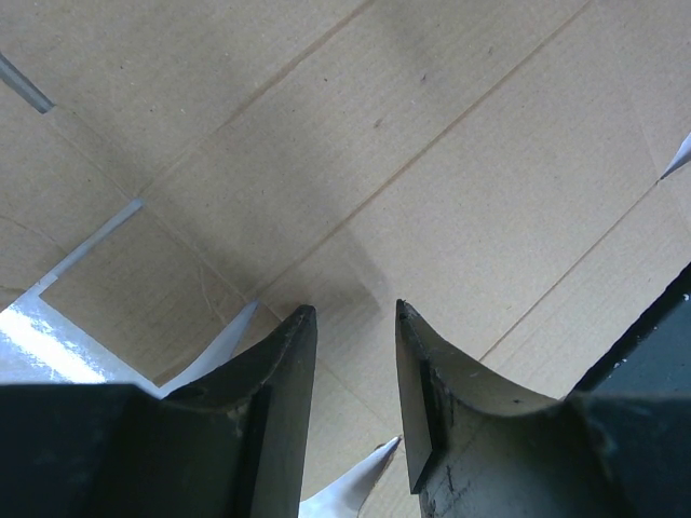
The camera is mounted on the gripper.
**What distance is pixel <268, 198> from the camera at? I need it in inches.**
5.4 in.

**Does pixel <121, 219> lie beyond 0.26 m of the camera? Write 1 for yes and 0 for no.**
0

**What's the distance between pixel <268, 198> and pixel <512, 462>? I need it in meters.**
0.111 m.

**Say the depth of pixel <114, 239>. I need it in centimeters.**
12.3 cm.

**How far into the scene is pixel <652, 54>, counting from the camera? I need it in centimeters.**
18.0 cm.

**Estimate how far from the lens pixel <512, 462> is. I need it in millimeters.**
43 mm.

